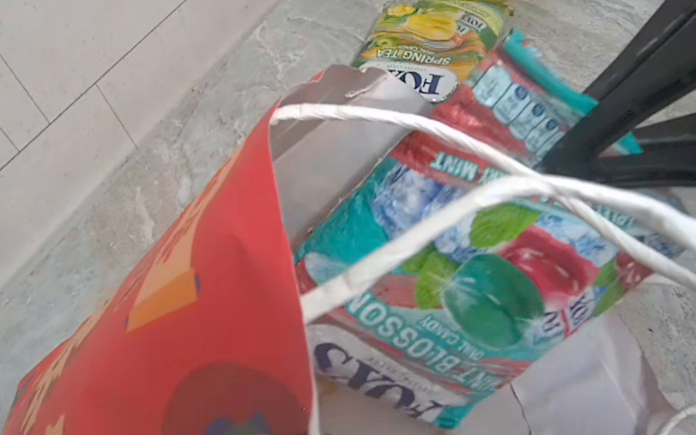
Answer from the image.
**Work out how far pixel [97, 278] is from the camera's viewpoint. No need to be exact.**
About 49 cm.

**How far is pixel [103, 268] from where the picture was taken? No need to be exact.**
Maybe 50 cm.

**Distance from camera to pixel [532, 66]: does it exceed 30 cm? Yes or no?**
no

**distance from camera to pixel [558, 249]? No need to be exact.**
That's 21 cm.

**Is pixel [21, 83] or pixel [185, 23] the nearer one?**
Pixel [21, 83] is nearer.

**Let me check the distance from pixel [185, 23] to pixel [103, 268]. No need to be exact.**
Straight line: 28 cm.

